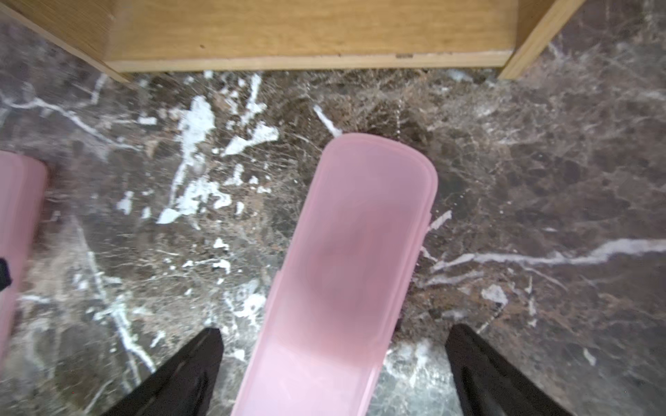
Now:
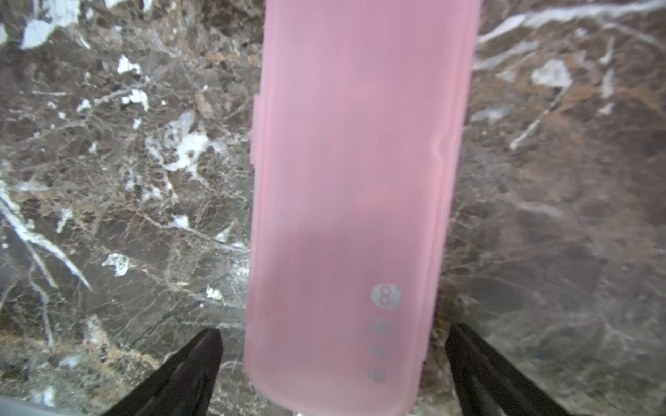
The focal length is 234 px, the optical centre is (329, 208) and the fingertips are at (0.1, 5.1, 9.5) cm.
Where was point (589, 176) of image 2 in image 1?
[526, 369]
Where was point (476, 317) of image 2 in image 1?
out of view
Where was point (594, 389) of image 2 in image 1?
out of view
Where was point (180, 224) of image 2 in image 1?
[238, 355]
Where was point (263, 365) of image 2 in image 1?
out of view
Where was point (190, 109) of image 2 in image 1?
[256, 278]
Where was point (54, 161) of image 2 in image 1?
[161, 297]
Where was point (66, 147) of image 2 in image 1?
[171, 289]
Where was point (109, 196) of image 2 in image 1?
[192, 327]
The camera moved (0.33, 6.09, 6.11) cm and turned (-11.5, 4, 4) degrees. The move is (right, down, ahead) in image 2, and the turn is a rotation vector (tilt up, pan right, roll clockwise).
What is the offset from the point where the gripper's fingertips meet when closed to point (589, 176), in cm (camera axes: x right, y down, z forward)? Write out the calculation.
Same point in image 1: (526, 369)
Lens distortion: small, but non-square pixels can throw off triangulation
Depth by eye ≈ 9.3 cm
Right of the camera = (x - centre x) · depth / focal length = (589 - 329) · 9.3 / 234 = 10.3 cm
Down from the camera = (y - centre y) · depth / focal length = (176 - 208) · 9.3 / 234 = -1.3 cm
From the fingertips = (right, down, depth) - fingertips = (10.3, -1.3, 9.3) - (0.1, 5.1, 9.5) = (10.2, -6.4, -0.2) cm
Is that point where the fingertips would close? no
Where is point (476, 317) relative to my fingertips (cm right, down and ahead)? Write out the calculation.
Same point in image 1: out of view, so can't triangulate
Depth by eye ≈ 10.4 cm
Right of the camera ≈ 6.5 cm
Down from the camera ≈ 4.5 cm
From the fingertips = (right, down, depth) - fingertips = (6.5, 4.5, 10.4) - (0.1, 5.1, 9.5) = (6.4, -0.6, 0.9) cm
Is that point where the fingertips would close? no
